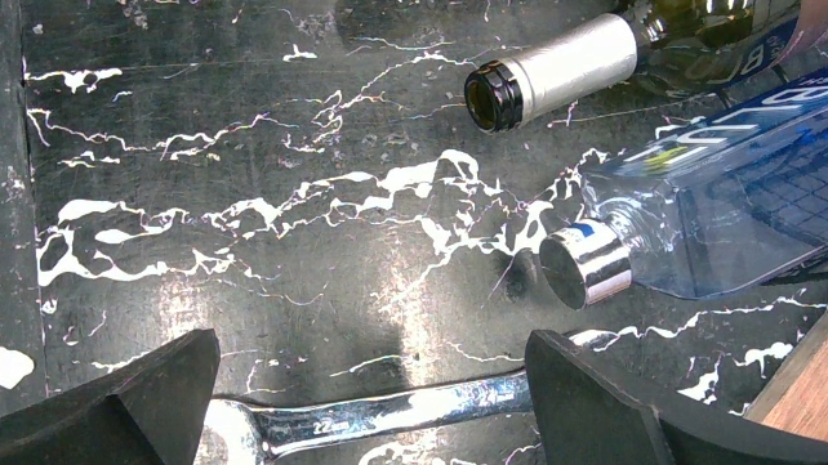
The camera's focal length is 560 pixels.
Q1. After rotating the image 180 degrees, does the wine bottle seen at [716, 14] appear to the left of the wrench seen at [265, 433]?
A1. Yes

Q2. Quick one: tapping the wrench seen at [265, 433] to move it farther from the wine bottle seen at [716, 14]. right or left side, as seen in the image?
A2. Right

